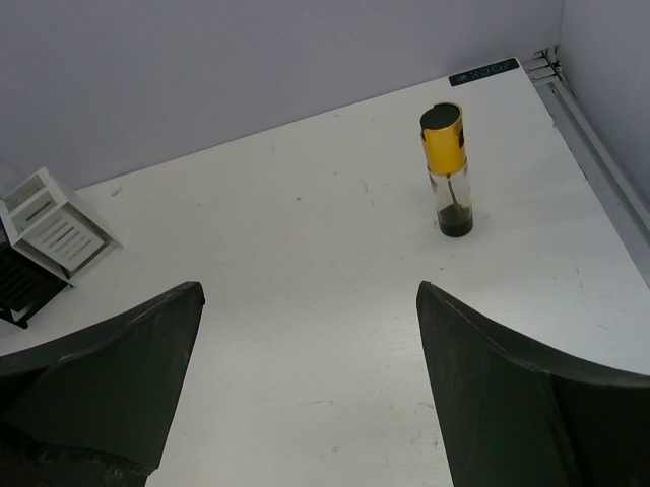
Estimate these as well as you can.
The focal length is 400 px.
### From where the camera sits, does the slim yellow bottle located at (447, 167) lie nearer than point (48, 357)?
No

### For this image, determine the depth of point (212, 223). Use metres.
0.685 m from the camera.

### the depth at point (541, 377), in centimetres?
6.7 cm.

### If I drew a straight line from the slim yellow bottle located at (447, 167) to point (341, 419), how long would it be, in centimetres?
They're about 28.6 cm apart.

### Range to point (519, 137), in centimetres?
56.2 cm from the camera.

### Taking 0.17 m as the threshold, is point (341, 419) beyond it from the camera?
Yes

